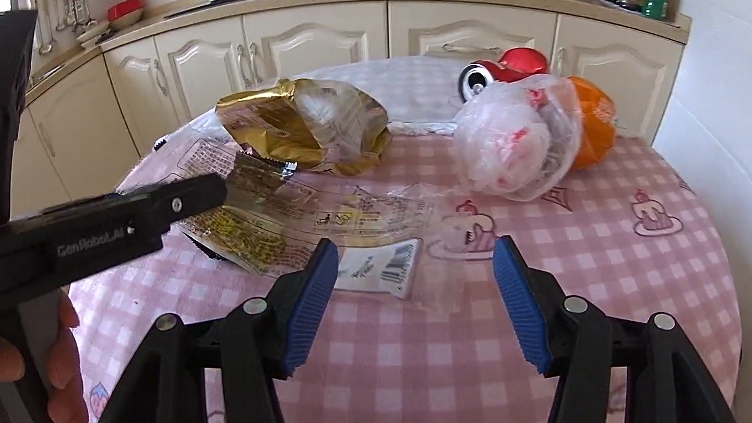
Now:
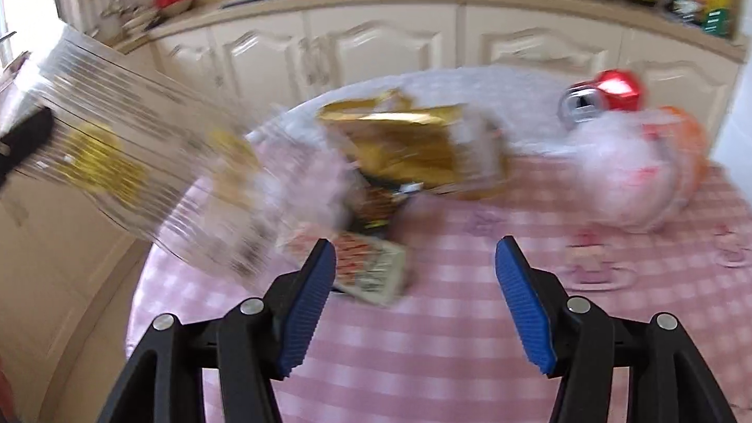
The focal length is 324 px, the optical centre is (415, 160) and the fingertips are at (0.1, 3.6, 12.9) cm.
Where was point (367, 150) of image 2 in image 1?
[255, 137]
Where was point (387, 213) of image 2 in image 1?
[268, 192]
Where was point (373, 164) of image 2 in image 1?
[262, 149]
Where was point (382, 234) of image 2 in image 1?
[262, 211]
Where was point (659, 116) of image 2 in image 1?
[543, 81]
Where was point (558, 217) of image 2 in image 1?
[439, 190]
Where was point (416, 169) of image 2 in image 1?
[296, 151]
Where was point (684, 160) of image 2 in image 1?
[574, 122]
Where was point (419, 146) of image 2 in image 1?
[285, 125]
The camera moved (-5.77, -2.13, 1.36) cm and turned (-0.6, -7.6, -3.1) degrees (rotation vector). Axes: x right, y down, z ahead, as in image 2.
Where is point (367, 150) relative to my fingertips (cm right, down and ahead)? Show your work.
In image 1: (255, 137)
Lens distortion: too large to triangulate
Depth by eye: about 23.3 cm
Right of the camera = (x - centre x) * depth / focal length = (367 - 415) * 23.3 / 324 = -3.5 cm
Down from the camera = (y - centre y) * depth / focal length = (150 - 160) * 23.3 / 324 = -0.7 cm
Offset = (right, down, depth) - fingertips = (-3.5, -0.7, 23.3) - (0.1, 3.6, 12.9) = (-3.6, -4.3, 10.4) cm
If I closed now, would that point be between the fingertips? no
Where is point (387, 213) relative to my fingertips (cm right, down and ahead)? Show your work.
In image 1: (268, 192)
Lens distortion: too large to triangulate
Depth by eye: about 21.2 cm
Right of the camera = (x - centre x) * depth / focal length = (387 - 415) * 21.2 / 324 = -1.8 cm
Down from the camera = (y - centre y) * depth / focal length = (213 - 160) * 21.2 / 324 = 3.5 cm
Offset = (right, down, depth) - fingertips = (-1.8, 3.5, 21.2) - (0.1, 3.6, 12.9) = (-1.9, -0.1, 8.3) cm
If I closed now, would that point be between the fingertips? no
